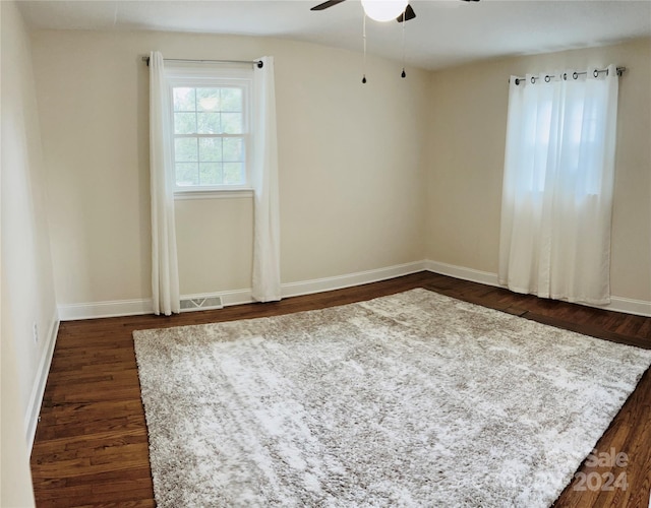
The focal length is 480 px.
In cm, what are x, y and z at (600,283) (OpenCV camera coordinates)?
(257, 28, 446)

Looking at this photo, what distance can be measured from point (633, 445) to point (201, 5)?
3799mm

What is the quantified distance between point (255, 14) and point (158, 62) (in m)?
0.95

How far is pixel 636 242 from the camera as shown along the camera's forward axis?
4297mm

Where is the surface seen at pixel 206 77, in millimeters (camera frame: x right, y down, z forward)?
(-1062, -1581, 4281)

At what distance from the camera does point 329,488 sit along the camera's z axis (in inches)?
80.0

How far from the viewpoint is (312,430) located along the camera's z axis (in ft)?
8.09

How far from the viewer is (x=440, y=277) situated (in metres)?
5.74

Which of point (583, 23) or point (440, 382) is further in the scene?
point (583, 23)

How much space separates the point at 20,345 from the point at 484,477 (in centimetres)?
237

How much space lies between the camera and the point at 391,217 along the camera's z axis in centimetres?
564

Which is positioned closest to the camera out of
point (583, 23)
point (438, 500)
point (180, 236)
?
point (438, 500)

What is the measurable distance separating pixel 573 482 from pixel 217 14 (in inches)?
148

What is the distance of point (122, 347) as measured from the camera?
3566 mm

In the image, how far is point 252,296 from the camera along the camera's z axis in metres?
4.74

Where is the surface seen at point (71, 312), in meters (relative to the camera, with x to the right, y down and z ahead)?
(-2.23, 0.51, 4.19)

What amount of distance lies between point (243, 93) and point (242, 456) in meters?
3.32

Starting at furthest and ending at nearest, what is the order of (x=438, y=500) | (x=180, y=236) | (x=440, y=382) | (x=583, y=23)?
(x=180, y=236) > (x=583, y=23) > (x=440, y=382) > (x=438, y=500)

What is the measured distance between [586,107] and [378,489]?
394cm

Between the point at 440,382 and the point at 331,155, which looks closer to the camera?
the point at 440,382

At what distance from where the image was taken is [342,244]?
17.2 ft

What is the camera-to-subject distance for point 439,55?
486cm

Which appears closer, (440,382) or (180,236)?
(440,382)
